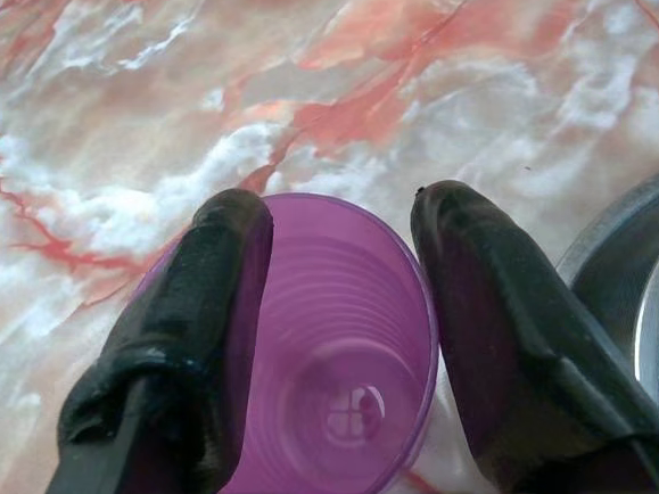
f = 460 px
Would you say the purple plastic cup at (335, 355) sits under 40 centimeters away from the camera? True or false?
True.
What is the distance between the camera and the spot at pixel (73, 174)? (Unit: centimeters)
28.8
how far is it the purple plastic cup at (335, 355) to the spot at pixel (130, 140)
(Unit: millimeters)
207
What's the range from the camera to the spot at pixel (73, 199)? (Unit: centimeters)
27.3
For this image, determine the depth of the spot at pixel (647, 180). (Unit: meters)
0.147
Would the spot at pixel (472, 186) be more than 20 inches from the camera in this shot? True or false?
False.
